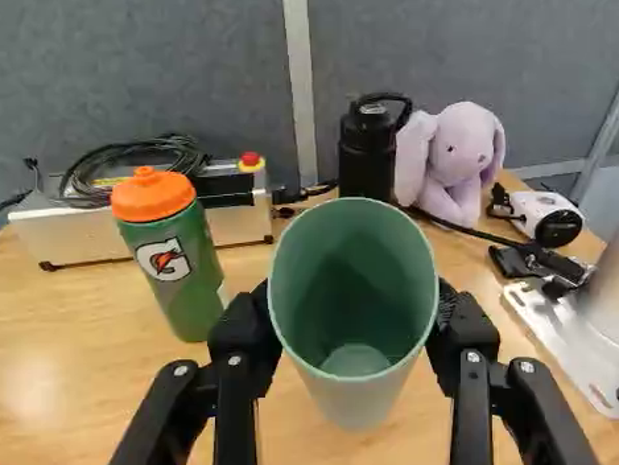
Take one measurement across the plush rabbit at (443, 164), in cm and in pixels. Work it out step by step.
Real size ≈ 19.3 cm
Edge pixels: (428, 212), (465, 102)
Apparent size = √((465 − 428)² + (212 − 102)²) = 116 px
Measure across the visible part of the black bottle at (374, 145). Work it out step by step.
Real size ≈ 6.8 cm
Edge pixels: (339, 138), (395, 150)
Apparent size = √((395 − 339)² + (150 − 138)²) = 57 px
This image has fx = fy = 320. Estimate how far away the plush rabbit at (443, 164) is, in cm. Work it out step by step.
Depth = focal length × real size / apparent size = 320 × 19.3 / 116 = 53.2 cm
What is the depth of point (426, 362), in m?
0.374
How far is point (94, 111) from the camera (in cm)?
54.8
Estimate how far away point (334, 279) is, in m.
0.192
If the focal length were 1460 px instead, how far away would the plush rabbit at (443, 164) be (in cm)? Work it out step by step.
Depth = focal length × real size / apparent size = 1460 × 19.3 / 116 = 242.9 cm
